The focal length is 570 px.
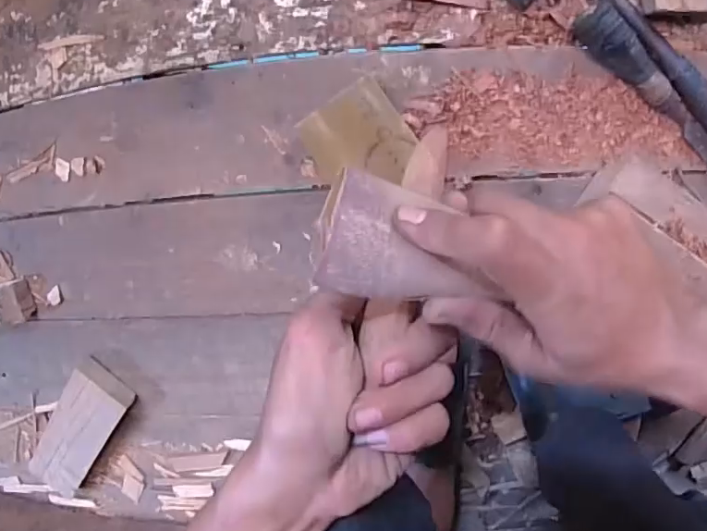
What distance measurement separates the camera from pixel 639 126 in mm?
401

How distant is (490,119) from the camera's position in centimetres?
41.9

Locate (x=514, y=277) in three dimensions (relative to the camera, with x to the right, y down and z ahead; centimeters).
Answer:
(6.5, 0.5, 22.3)

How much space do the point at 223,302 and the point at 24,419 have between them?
1.104 ft

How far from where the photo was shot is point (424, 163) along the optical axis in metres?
0.28

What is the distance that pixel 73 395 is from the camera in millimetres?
520

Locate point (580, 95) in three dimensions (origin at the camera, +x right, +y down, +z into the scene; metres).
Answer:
(0.172, -0.134, 0.402)

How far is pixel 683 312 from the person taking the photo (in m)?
0.26

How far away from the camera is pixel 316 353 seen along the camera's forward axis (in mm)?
241

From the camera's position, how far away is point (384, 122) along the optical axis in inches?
16.77

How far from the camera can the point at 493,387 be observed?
1.631 ft

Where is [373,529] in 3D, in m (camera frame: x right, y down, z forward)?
(0.004, 0.139, 0.281)

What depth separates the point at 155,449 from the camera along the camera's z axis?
0.58 metres

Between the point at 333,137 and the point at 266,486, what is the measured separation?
0.922ft
